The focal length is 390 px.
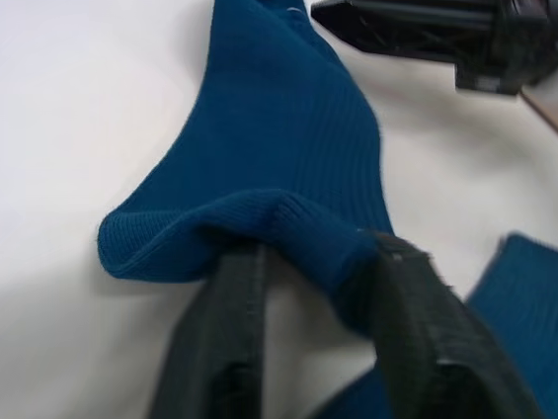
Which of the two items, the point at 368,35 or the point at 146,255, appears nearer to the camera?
the point at 146,255

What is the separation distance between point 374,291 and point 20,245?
86mm

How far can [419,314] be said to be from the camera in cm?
6.4

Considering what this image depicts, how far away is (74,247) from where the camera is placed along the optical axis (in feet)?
0.327

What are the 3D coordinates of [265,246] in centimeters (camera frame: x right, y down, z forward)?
(-0.3, 0.8, 8.4)

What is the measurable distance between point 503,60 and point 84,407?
0.184 metres

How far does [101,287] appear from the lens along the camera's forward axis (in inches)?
3.80

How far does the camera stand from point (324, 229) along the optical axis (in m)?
0.082

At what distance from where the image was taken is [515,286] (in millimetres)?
149

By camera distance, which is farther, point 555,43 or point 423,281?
point 555,43

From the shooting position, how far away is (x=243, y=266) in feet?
0.240

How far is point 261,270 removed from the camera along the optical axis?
7.3cm

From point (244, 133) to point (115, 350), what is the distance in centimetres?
8.1

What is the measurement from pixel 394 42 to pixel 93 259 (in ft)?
0.481

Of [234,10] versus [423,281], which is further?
[234,10]

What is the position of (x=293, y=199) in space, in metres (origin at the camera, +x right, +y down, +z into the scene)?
(0.003, -0.002, 0.085)

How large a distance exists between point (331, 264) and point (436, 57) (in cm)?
13.0

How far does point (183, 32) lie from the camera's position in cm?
17.4

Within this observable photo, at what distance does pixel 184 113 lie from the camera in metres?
0.143

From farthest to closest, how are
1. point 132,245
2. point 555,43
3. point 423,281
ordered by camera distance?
point 555,43 → point 132,245 → point 423,281

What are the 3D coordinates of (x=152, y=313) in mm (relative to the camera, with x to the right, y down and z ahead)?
(-31, 26, 97)

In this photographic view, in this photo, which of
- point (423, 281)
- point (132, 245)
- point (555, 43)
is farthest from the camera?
point (555, 43)

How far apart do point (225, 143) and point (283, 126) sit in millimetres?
24
